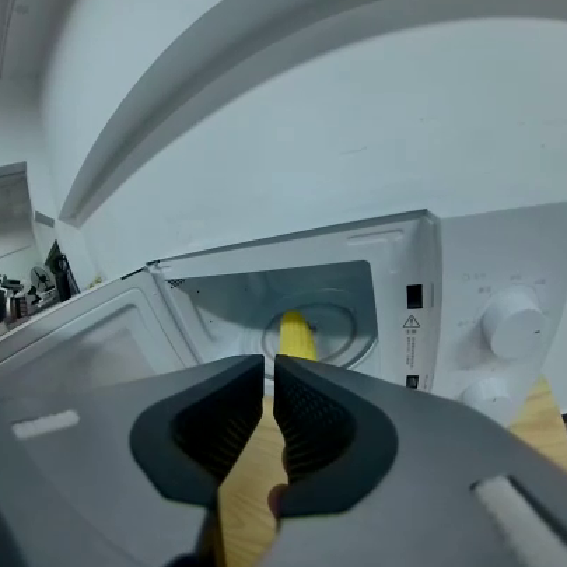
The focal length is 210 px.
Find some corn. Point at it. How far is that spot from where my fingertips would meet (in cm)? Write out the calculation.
Where the fingertips would meet: at (257, 355), depth ≈ 10.7 cm
Corn: at (297, 335), depth ≈ 30.2 cm
Forward = object depth - fingertip depth = 30.2 - 10.7 = 19.5 cm
Right of the fingertips ≈ 4.7 cm
Down from the fingertips ≈ 6.5 cm
Straight-line distance = √(forward² + right² + down²) = √(19.5² + 4.7² + 6.5²) = 21.1 cm
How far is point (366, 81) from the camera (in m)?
0.37
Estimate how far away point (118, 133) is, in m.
0.72
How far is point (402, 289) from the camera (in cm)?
14.9
